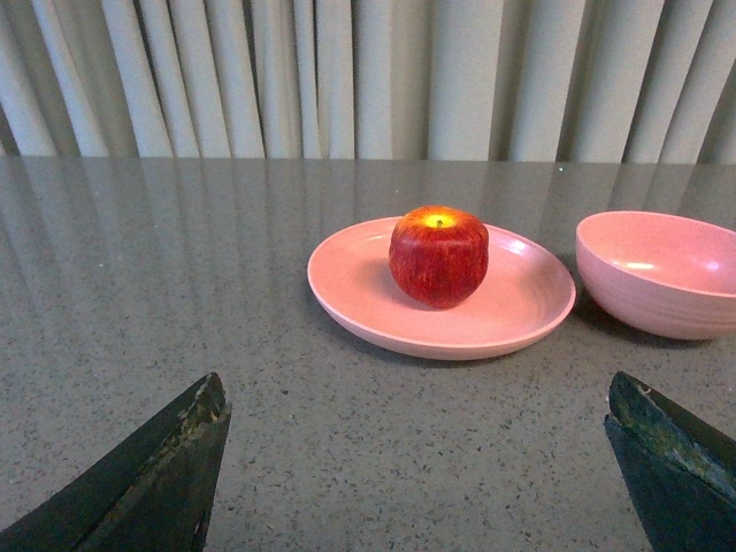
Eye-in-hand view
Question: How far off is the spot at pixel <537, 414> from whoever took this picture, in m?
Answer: Maybe 0.251 m.

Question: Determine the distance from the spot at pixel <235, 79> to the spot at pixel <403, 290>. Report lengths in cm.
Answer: It comes to 48.1 cm.

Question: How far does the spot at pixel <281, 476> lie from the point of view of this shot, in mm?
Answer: Maybe 214 mm.

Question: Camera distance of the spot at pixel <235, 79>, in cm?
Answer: Close to 65.0 cm.

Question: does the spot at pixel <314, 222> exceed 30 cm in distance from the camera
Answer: Yep.

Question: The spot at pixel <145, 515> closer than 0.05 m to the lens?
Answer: Nope.

